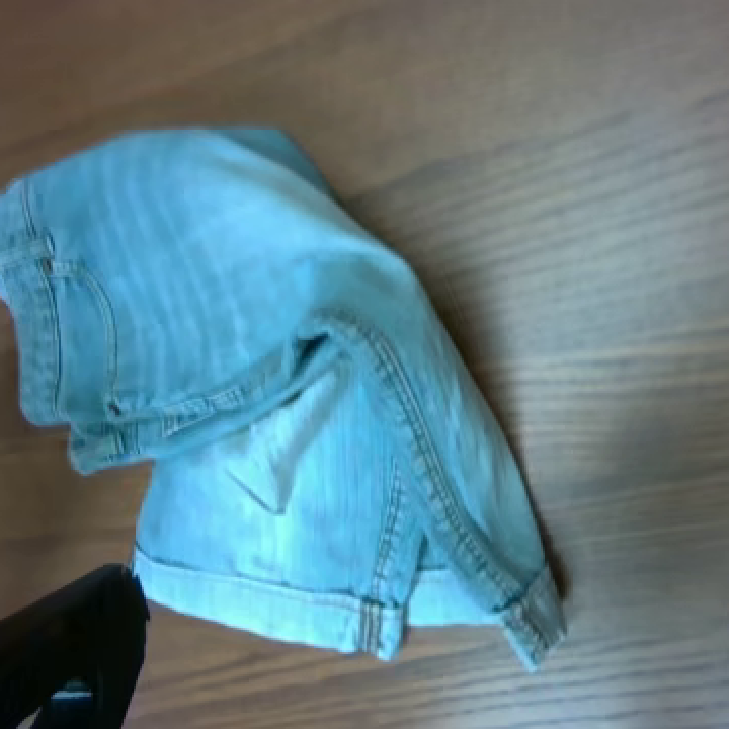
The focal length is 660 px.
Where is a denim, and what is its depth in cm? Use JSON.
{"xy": [237, 353], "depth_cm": 35.6}
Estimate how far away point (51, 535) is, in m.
0.473
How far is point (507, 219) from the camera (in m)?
0.371
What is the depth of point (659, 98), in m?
0.345
